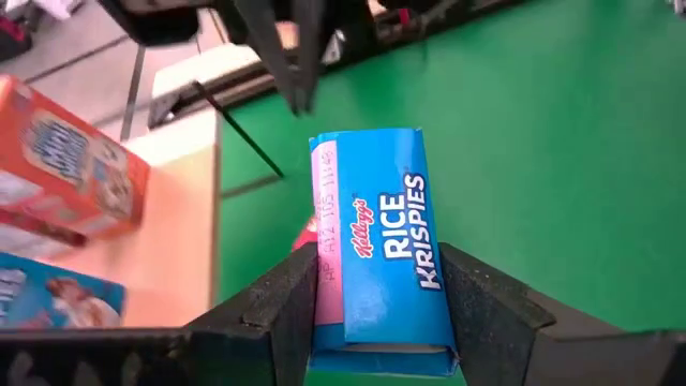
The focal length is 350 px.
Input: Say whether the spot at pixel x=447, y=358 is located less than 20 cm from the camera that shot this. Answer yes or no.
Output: yes
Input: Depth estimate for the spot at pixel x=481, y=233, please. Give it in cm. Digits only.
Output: 35.8
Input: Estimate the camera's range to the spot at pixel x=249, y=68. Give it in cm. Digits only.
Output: 57.2
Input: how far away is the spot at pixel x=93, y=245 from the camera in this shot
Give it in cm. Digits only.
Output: 31.1
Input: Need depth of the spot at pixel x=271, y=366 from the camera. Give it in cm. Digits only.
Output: 6.0
